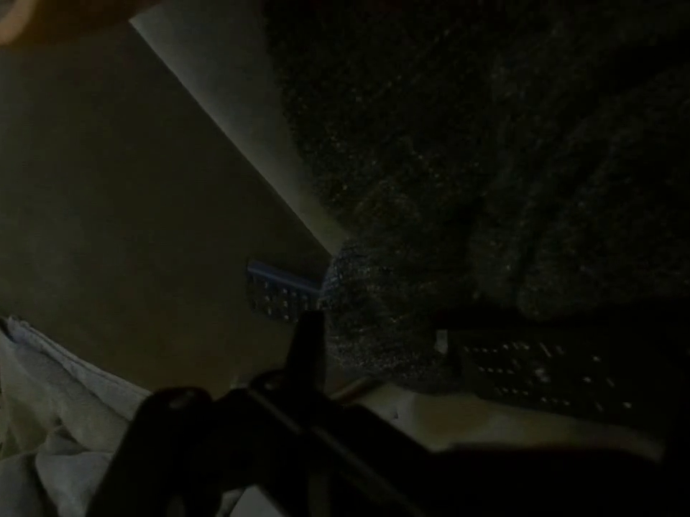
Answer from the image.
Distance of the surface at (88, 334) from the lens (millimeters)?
563
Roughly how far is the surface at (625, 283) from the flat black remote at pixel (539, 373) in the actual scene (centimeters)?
7.7
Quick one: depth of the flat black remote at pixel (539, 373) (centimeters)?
23.2
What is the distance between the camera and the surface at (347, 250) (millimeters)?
299
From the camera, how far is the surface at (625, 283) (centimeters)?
16.9
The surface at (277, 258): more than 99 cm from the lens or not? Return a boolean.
false
